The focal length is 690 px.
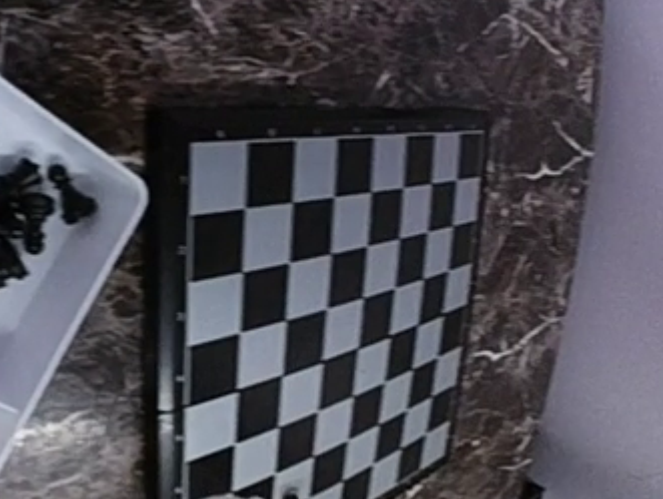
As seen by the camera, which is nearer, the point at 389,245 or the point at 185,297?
the point at 185,297

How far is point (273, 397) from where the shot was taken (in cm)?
36.9

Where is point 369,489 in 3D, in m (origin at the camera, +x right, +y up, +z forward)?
(0.031, -0.169, 0.469)

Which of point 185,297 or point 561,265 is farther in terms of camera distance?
point 561,265

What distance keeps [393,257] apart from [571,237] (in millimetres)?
347

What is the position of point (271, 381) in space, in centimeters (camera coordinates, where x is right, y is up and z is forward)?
(-3.1, -7.1, 36.5)

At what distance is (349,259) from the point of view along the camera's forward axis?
0.391 metres

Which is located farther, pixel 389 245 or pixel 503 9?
pixel 503 9

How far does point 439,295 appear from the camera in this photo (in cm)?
47.6

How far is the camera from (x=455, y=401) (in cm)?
53.3

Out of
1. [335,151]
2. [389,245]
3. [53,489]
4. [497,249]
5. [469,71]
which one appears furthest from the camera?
[497,249]

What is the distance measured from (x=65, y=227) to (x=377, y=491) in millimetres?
312

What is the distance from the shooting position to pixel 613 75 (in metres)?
0.749

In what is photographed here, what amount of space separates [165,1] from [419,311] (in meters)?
0.268

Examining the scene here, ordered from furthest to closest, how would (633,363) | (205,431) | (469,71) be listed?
1. (633,363)
2. (469,71)
3. (205,431)

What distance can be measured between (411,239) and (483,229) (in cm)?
12.8

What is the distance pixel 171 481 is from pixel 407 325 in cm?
19.1

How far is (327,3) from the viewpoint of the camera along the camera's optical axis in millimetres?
362

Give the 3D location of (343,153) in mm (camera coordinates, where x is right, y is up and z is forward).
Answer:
(7, 52, 370)

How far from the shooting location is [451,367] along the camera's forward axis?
0.514 metres

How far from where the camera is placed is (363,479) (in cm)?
45.9

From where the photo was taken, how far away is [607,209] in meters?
0.760

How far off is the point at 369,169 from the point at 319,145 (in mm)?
45
